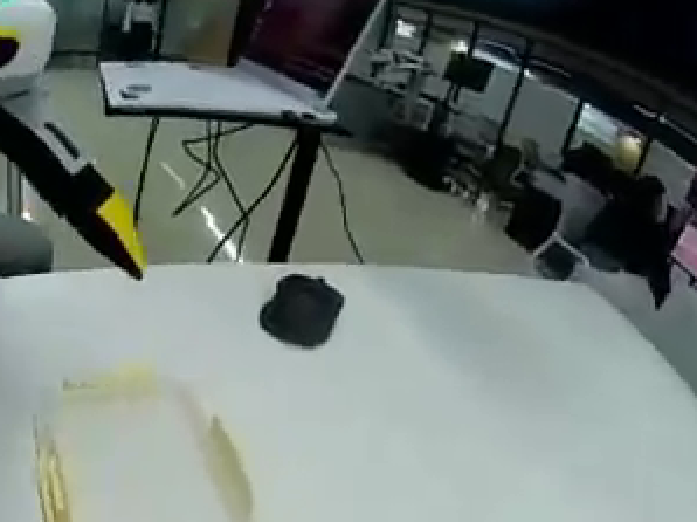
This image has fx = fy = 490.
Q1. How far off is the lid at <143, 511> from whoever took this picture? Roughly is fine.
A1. 0.22 m.

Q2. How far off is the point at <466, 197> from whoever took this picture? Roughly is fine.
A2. 4.70 m.

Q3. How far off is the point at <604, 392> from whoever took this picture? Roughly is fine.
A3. 0.58 m.

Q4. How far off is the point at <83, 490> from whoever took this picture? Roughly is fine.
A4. 0.21 m.

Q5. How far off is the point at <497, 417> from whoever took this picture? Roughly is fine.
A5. 0.43 m.

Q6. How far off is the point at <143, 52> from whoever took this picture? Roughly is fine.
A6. 4.83 m.

